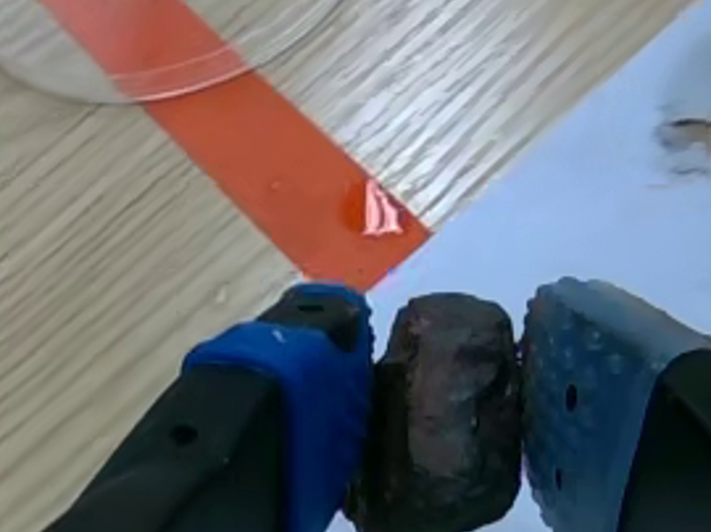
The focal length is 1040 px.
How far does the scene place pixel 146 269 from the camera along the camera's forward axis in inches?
6.97

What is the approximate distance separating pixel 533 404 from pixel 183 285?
0.064 m

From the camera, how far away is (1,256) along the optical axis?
0.599 ft

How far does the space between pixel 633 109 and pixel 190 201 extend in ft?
0.253

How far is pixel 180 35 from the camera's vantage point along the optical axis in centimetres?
19.8

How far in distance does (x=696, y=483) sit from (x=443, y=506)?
0.045 meters

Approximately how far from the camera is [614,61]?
0.181 metres

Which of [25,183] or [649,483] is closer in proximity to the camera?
[649,483]

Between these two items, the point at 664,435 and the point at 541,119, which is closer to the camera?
the point at 664,435

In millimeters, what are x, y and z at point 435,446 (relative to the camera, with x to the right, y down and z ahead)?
(11, 24, 137)

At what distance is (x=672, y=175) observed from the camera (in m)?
0.169

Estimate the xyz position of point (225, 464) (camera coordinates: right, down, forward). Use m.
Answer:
(-0.012, 0.019, 0.097)

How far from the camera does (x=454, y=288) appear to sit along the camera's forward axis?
16.6 cm

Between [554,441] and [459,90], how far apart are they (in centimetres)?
7.2

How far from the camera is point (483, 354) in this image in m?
0.140

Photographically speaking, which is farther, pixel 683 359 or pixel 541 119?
pixel 541 119

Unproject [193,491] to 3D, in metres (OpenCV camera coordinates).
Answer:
(-0.014, 0.020, 0.091)

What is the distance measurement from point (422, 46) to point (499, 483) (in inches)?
3.32

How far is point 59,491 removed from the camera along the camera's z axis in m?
0.162

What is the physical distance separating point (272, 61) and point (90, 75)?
35 millimetres

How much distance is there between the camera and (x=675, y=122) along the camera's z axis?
17.3 centimetres
